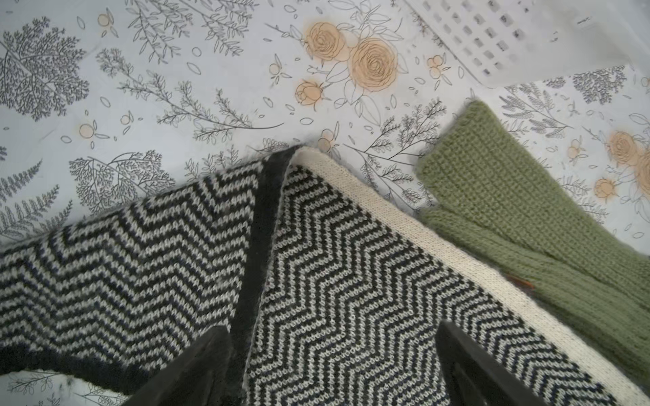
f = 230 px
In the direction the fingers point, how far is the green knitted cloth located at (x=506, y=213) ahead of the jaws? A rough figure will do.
10 cm
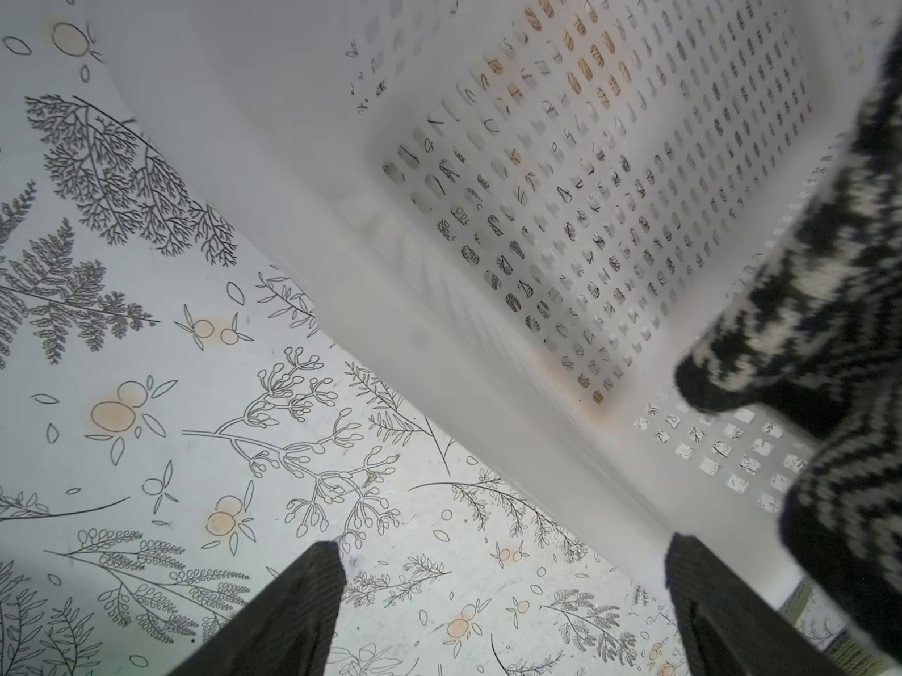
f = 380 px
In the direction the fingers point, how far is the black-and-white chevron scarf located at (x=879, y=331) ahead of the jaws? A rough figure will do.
5 cm
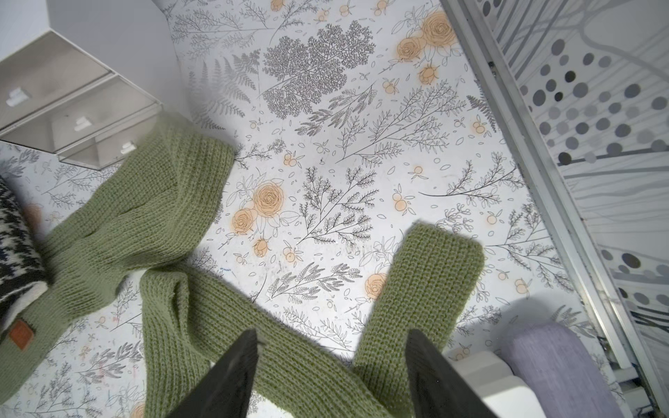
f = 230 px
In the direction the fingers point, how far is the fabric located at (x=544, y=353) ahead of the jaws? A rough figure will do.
7 cm
